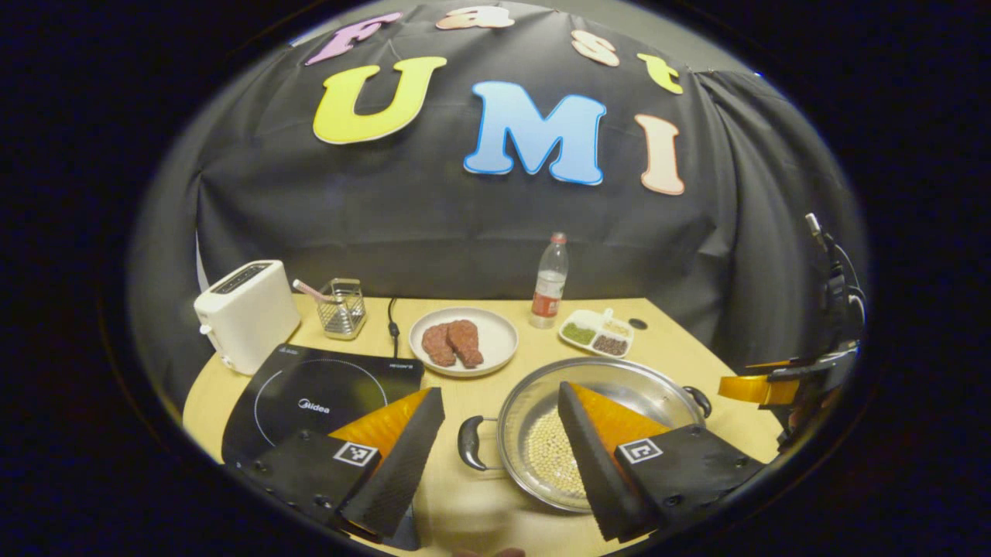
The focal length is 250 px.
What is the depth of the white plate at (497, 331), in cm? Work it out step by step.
Real span ≈ 21.9 cm
Edges: (409, 341), (517, 341)
Span in the image = 517 − 409 = 108 px
Distance from the camera = focal length × real span / span in the image = 250 × 21.9 / 108 = 50.7 cm
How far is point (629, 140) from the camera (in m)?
0.532
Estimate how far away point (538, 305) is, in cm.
54.3
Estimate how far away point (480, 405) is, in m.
0.340
